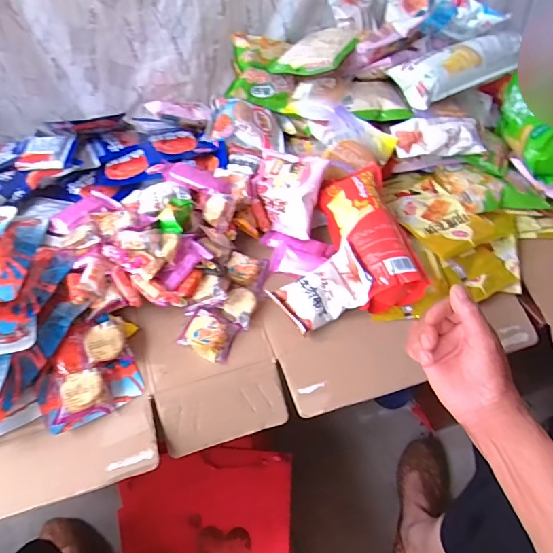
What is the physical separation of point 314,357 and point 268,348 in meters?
0.06

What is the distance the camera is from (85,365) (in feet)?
1.51

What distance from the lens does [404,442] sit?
36.33 inches

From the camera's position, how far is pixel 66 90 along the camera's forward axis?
2.381ft

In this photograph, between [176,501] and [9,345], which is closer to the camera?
[9,345]

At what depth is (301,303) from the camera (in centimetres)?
51.0

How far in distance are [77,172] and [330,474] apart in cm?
69.0

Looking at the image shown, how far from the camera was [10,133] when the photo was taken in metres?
0.73

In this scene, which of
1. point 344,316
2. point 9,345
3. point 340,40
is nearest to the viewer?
point 9,345

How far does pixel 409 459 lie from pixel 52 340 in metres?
0.69

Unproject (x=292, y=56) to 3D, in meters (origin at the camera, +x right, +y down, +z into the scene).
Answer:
(0.026, -0.358, 0.698)

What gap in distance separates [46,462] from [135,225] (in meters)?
0.27

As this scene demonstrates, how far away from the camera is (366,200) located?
0.55 metres

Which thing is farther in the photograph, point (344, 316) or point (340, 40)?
point (340, 40)

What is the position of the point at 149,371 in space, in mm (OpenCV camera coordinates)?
(-140, 105, 474)

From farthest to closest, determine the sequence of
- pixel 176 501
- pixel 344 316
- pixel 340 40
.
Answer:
pixel 340 40 > pixel 176 501 > pixel 344 316

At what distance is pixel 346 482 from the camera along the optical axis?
815 mm

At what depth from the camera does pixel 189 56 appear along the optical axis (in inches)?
29.06

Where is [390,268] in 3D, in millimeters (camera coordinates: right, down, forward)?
(129, -9, 487)

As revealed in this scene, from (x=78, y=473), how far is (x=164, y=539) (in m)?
0.25

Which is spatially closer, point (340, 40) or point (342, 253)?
point (342, 253)

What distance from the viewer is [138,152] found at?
678 mm

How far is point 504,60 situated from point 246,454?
72.9 cm
